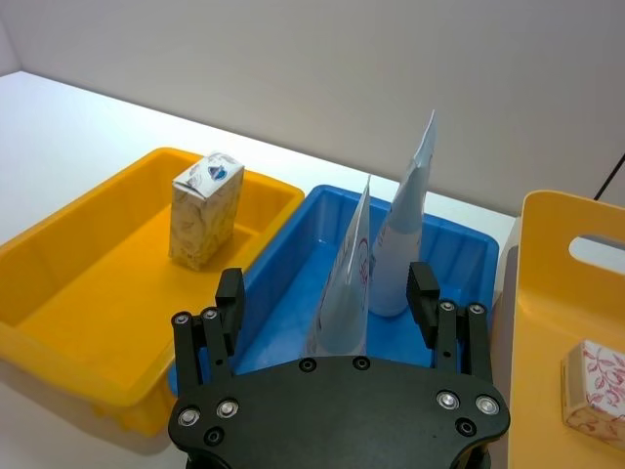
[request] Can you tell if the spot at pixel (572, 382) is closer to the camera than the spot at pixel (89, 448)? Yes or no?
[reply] no
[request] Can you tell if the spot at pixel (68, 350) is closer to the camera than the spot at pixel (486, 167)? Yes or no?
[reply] yes
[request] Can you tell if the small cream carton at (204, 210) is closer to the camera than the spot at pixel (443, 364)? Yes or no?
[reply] no
